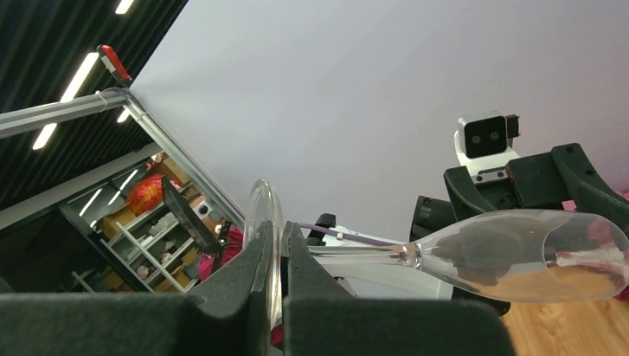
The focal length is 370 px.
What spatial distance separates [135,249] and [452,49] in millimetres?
4208

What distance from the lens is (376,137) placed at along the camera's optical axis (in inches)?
31.68

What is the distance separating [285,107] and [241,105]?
10.8 centimetres

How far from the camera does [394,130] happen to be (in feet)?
2.59

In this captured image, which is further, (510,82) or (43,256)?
(43,256)

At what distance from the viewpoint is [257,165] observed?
905 mm

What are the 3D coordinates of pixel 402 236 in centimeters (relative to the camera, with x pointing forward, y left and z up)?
(87.7, -20.4, -13.7)

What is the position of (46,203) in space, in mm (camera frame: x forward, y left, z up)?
(3842, 2896, -272)

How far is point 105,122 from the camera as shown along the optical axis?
3.86 meters

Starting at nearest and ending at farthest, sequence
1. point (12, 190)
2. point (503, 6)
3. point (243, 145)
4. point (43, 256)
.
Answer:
point (503, 6), point (243, 145), point (12, 190), point (43, 256)

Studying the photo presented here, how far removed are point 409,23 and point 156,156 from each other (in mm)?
4918

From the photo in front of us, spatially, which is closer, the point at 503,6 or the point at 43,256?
the point at 503,6

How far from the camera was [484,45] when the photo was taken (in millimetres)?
691

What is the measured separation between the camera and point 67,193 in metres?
4.01

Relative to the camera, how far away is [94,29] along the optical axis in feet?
8.16

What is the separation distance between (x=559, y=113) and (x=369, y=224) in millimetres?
437

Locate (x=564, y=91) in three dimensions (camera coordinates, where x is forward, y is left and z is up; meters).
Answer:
(0.686, -0.448, 0.155)

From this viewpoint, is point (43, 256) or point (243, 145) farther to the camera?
point (43, 256)

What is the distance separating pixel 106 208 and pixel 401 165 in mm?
4379

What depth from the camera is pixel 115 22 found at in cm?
260.5

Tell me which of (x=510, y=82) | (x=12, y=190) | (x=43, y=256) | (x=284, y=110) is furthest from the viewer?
(x=43, y=256)

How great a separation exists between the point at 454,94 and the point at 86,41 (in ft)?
8.89

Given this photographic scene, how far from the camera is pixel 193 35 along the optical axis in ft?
2.69
